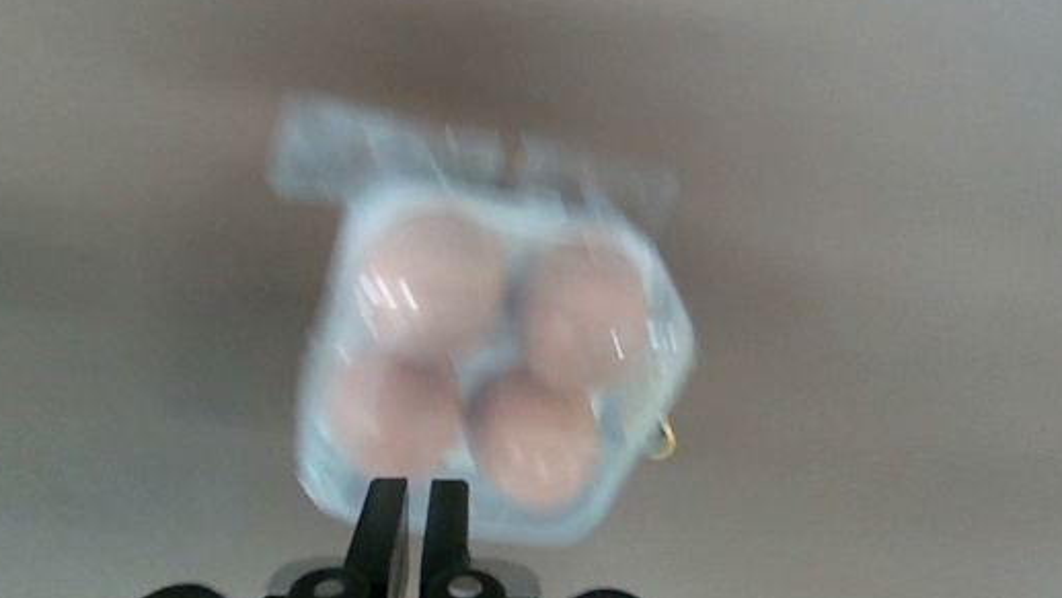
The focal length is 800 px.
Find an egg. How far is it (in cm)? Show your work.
Pixel: (533, 438)
Endpoints: (469, 415), (592, 466)
Size in the image = √((592 − 469)² + (466 − 415)²) = 133 px
Real size ≈ 4.3 cm
Distance from the camera = focal length × real size ÷ size in the image = 800 × 4.3 ÷ 133 = 25.9 cm
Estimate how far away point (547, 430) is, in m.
0.245
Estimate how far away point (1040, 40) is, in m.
0.273
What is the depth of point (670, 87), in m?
0.258
